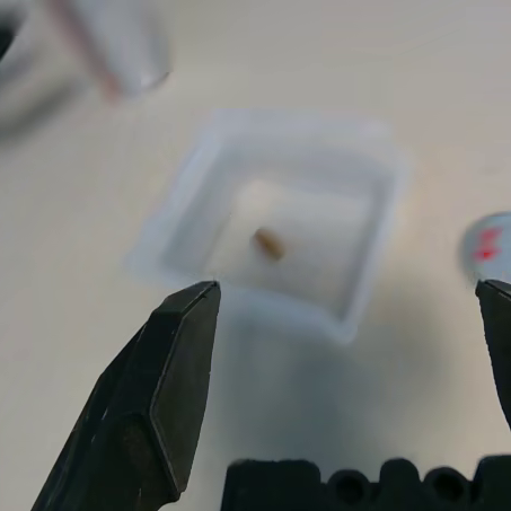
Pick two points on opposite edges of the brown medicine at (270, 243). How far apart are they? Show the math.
True size ≈ 1.6 cm
Opposite edges: (256, 230), (282, 255)
Size in the image = √((282 − 256)² + (255 − 230)²) = 36 px
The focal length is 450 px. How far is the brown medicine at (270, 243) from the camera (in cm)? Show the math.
Distance = focal length × true size / size in the image = 450 × 1.6 / 36 = 20.0 cm
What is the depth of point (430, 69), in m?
0.243
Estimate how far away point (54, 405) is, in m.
0.179
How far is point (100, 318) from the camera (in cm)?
19.7
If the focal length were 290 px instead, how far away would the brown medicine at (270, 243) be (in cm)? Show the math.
Distance = focal length × true size / size in the image = 290 × 1.6 / 36 = 12.9 cm
